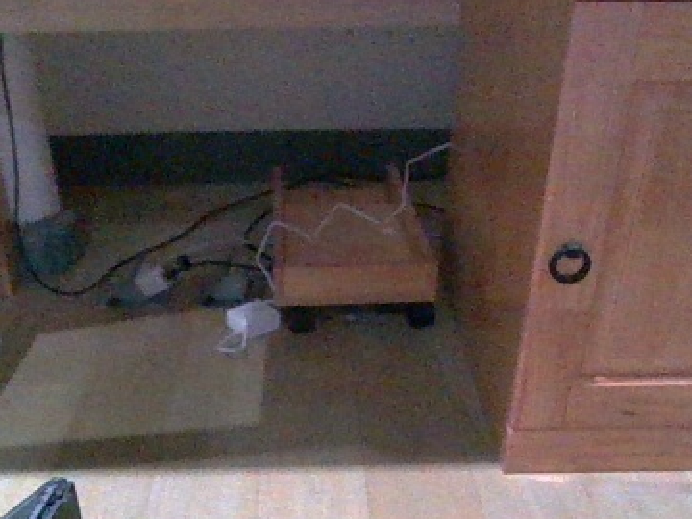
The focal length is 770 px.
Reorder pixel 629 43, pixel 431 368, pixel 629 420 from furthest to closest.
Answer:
1. pixel 431 368
2. pixel 629 420
3. pixel 629 43

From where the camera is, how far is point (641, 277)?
0.81 meters

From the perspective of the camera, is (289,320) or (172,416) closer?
(172,416)

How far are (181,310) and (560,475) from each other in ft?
2.23

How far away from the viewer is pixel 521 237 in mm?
844

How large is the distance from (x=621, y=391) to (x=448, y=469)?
0.22 meters

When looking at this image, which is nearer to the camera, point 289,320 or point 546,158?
point 546,158

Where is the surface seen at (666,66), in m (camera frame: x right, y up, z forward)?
(0.292, 0.175, 0.728)

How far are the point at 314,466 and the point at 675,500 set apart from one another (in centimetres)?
42.8

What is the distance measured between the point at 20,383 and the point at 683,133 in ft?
3.01

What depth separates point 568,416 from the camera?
0.88 m

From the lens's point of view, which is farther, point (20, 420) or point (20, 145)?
point (20, 145)

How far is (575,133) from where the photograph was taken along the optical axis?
0.75m

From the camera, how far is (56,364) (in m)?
1.14

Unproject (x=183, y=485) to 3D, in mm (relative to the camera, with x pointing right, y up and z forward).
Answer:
(-195, -271, 892)

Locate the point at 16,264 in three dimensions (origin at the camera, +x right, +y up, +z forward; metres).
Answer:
(-0.601, -0.009, 1.378)

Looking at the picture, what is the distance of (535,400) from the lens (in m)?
0.87

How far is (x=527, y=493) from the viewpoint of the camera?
88.8 cm

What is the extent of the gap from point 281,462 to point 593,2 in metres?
0.61

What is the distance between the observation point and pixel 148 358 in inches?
45.28

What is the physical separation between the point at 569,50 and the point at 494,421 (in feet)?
1.49

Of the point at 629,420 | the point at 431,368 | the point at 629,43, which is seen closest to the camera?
the point at 629,43

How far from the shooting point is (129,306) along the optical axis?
4.279 feet
